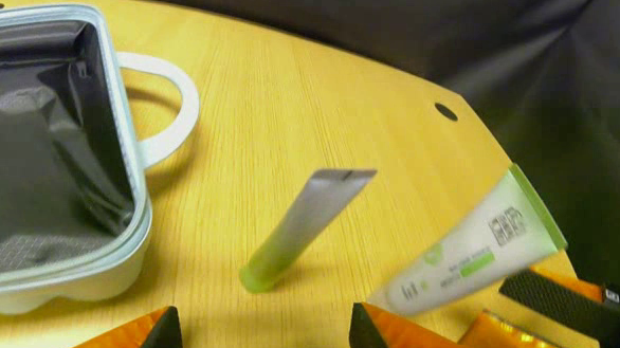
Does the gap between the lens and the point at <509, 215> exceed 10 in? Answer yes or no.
no

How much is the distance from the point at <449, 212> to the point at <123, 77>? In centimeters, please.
40.1 cm

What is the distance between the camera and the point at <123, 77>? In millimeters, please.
298 mm

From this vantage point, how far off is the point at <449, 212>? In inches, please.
14.9 in

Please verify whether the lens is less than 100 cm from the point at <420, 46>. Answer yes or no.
yes

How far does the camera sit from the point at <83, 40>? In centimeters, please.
26.1 cm

